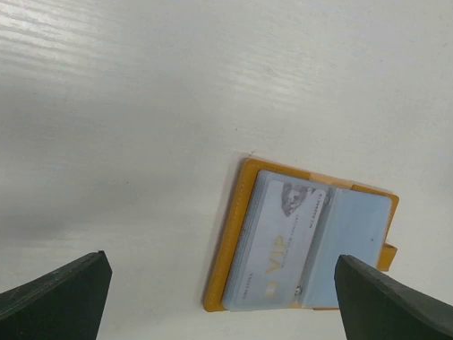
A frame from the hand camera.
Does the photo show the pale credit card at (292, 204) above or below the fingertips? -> above
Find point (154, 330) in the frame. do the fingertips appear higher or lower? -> higher
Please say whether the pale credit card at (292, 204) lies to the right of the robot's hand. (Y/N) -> Y
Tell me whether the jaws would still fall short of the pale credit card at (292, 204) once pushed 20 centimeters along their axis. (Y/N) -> N
